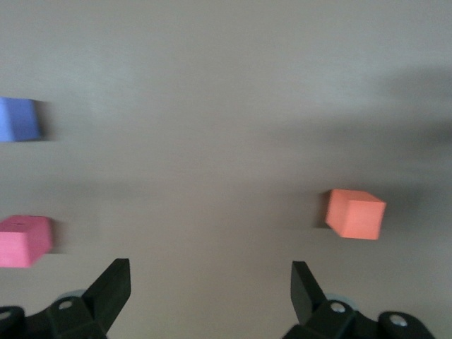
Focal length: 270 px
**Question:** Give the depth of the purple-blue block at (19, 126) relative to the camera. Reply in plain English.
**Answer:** In this image, the depth of the purple-blue block at (19, 126) is roughly 38.5 cm.

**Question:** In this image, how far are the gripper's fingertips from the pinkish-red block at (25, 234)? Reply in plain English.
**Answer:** The pinkish-red block at (25, 234) sits 37.9 cm from the gripper's fingertips.

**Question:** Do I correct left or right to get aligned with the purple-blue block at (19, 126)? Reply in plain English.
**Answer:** For alignment with the purple-blue block at (19, 126), the direction of travel is left.

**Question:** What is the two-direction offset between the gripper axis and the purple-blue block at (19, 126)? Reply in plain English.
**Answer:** The in-plane displacement from the gripper axis to the purple-blue block at (19, 126) amounts to 28.6 cm left and 10.7 cm up.

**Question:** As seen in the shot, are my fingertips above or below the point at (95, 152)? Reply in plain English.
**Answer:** The fingertips appear below the point at (95, 152) in the shot.

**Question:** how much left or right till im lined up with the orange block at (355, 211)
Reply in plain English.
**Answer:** Seen from the wrist camera, the orange block at (355, 211) is offset from the fingertips by 20.4 cm right.

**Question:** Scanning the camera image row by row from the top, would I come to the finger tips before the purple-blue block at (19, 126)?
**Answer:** No.

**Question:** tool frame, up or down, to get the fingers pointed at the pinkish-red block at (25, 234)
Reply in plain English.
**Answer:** To aim directly at the pinkish-red block at (25, 234), the end effector must shift, in its own frame, down.

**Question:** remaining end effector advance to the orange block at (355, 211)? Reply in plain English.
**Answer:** Projected onto the approach axis, the distance from the fingertips to the orange block at (355, 211) comes to 25.0 cm.

